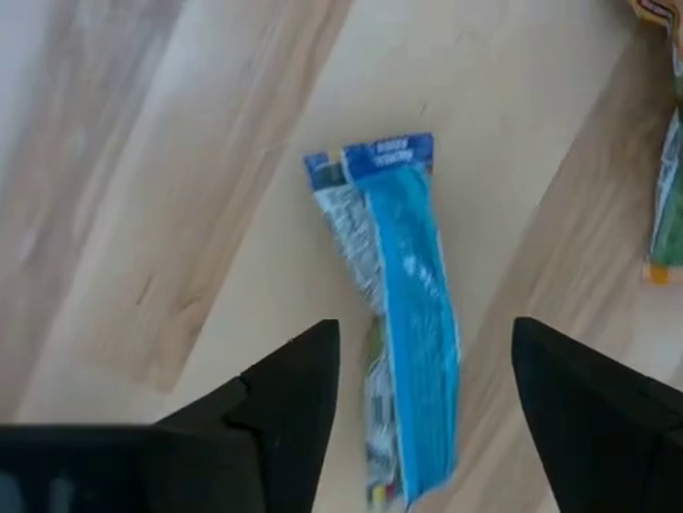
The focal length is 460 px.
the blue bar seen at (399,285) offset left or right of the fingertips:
Left by 0.7 centimeters
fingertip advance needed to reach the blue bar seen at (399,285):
3.2 centimeters
